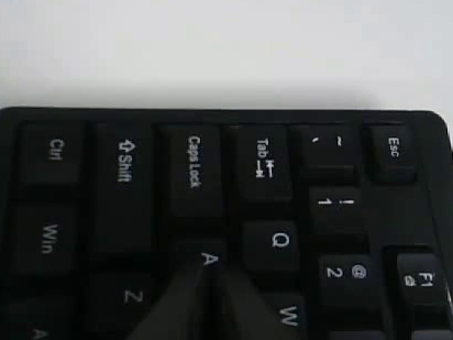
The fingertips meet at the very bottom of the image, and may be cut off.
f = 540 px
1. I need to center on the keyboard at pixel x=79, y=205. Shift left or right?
left
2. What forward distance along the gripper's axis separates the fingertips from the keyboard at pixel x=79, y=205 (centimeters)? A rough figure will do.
3
